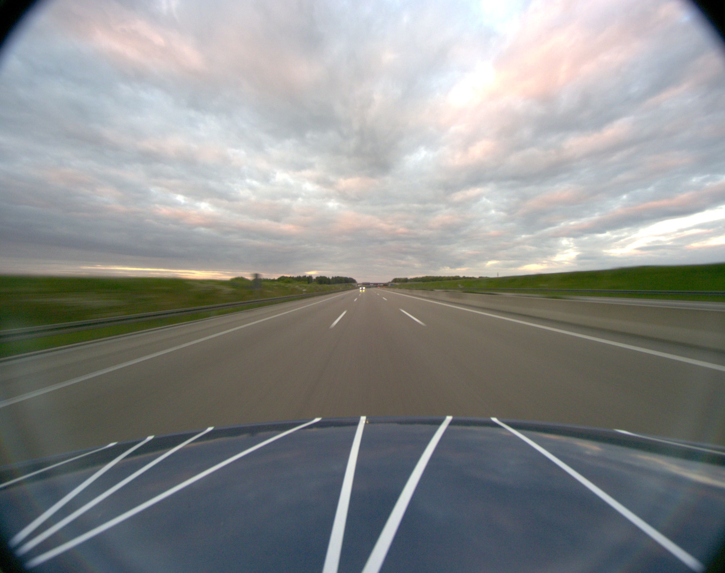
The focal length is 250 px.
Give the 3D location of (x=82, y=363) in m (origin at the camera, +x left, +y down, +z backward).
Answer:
(6.98, 1.83, -6.32)

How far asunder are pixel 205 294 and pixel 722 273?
4397 centimetres

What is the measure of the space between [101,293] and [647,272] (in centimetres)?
4835

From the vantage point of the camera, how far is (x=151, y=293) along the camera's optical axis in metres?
16.2

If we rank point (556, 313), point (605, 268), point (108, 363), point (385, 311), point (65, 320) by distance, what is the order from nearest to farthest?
point (108, 363), point (556, 313), point (65, 320), point (385, 311), point (605, 268)

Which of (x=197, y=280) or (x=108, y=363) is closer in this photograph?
(x=108, y=363)

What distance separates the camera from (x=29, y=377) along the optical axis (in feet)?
17.5

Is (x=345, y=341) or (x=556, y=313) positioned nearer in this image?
(x=345, y=341)

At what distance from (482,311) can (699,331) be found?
29.9 ft

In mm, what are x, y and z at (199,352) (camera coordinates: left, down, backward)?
(4500, 1735, -6978)

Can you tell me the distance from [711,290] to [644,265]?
11087 millimetres

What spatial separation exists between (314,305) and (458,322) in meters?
14.9

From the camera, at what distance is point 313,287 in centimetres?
6143

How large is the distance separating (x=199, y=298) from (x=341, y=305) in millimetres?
10895

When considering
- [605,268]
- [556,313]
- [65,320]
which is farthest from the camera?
[605,268]

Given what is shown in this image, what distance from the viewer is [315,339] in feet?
27.0

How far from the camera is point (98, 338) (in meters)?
9.04

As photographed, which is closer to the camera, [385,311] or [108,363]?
[108,363]

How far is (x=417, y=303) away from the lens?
71.7ft

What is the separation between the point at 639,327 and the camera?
6586 millimetres

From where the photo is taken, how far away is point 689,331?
557 cm

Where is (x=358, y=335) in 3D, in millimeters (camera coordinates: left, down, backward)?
(178, 1571, -8699)

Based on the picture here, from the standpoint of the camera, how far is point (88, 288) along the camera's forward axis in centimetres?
1273
